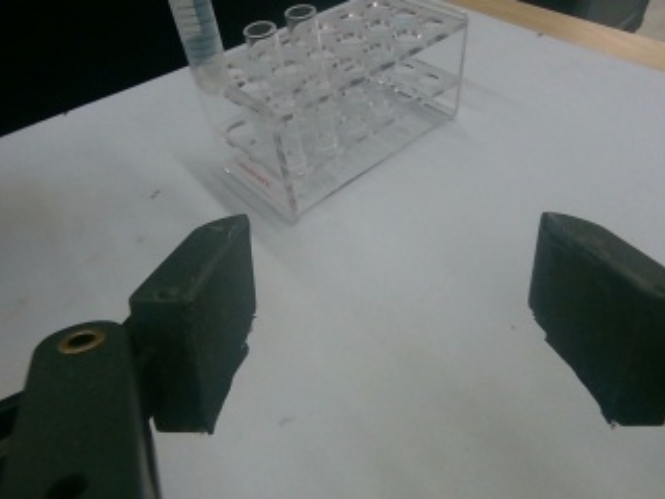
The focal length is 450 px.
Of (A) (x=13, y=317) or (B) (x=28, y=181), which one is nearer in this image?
(A) (x=13, y=317)

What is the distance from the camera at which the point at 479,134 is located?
311 millimetres

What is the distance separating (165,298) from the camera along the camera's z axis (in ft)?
0.233

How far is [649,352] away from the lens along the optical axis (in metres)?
0.068

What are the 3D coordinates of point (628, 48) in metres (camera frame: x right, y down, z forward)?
(0.283, -0.192, 0.411)

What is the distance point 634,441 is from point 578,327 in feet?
0.421

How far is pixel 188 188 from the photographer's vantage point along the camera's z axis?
303 millimetres

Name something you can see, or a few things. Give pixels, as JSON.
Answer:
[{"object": "clear rack", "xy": [337, 98]}]

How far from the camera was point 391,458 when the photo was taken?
0.582ft

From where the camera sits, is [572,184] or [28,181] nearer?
[572,184]

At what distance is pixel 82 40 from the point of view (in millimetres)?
506

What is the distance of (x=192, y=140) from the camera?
341 millimetres

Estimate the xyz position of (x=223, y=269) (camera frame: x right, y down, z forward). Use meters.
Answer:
(-0.020, 0.004, 0.085)

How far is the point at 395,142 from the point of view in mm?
307

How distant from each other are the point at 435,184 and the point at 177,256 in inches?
8.76

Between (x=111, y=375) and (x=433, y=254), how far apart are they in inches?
7.88

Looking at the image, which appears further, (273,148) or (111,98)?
(111,98)
